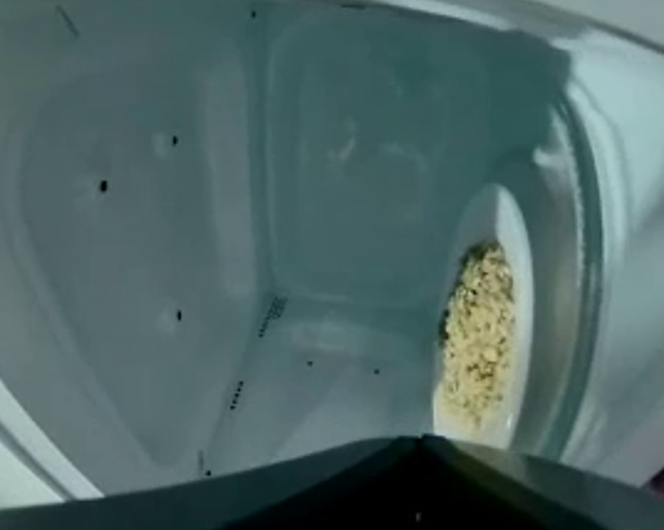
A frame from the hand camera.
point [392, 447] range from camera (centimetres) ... 9.7
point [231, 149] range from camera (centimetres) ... 28.7
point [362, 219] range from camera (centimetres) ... 35.1
